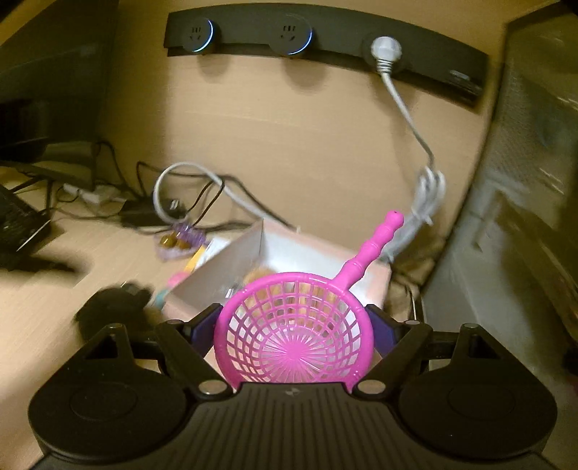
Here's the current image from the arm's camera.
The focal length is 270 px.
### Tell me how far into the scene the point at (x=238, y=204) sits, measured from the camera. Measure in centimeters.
Approximately 43.9 cm.

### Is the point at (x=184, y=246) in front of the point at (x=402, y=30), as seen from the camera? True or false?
False.

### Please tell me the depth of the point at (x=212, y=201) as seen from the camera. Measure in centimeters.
Approximately 41.4 cm.

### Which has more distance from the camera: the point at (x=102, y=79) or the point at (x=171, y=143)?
The point at (x=171, y=143).

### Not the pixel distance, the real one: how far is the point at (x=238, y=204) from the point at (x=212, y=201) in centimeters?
Approximately 4.6 cm.

